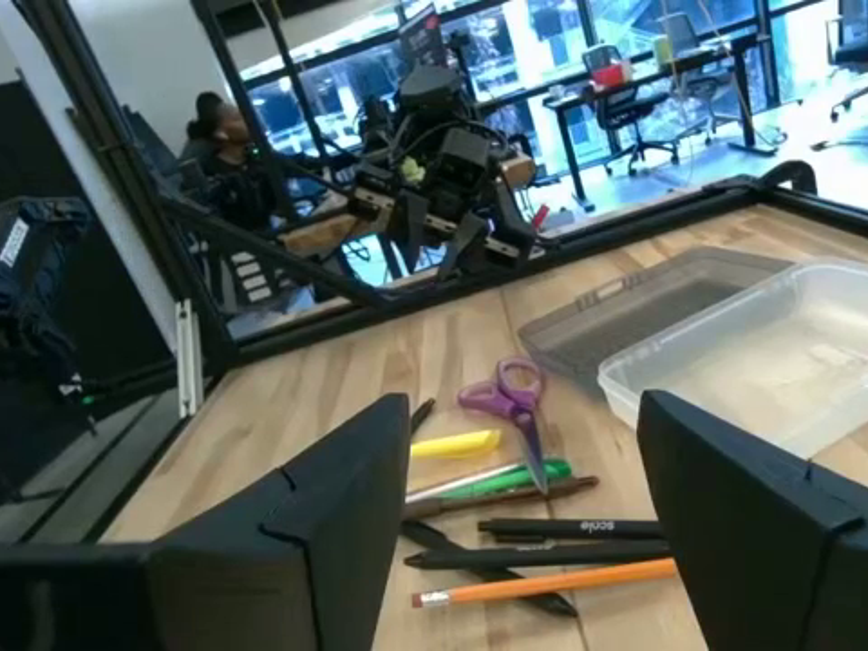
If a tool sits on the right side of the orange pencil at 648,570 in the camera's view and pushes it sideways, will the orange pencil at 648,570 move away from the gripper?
no
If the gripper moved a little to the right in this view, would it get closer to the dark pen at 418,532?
no
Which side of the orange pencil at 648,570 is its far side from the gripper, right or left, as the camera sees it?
right
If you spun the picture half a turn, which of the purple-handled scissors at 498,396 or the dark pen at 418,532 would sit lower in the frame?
the purple-handled scissors
